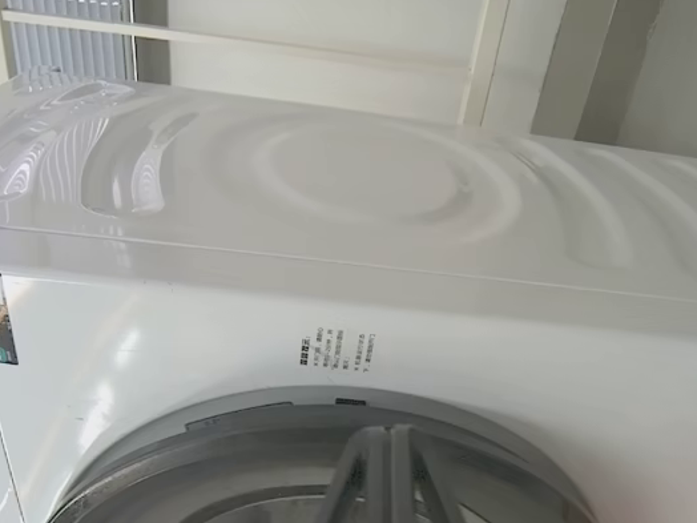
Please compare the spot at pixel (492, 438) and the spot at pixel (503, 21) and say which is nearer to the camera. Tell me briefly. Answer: Going with the spot at pixel (492, 438).
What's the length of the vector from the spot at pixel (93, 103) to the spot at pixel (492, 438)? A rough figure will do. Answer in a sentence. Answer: It comes to 56 centimeters.
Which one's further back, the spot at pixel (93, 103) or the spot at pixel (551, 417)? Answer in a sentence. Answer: The more distant is the spot at pixel (93, 103).
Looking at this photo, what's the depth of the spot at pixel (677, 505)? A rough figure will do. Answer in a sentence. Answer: I'd estimate 48 centimeters.
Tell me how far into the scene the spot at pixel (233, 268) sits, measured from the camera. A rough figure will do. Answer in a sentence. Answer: The spot at pixel (233, 268) sits about 44 centimeters away.
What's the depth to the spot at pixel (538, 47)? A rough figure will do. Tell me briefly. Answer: 131 centimeters, roughly.
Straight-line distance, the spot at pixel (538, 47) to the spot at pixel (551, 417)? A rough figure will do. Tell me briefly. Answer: Roughly 102 centimeters in a straight line.
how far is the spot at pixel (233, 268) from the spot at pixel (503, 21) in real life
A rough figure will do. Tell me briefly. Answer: Just about 95 centimeters.
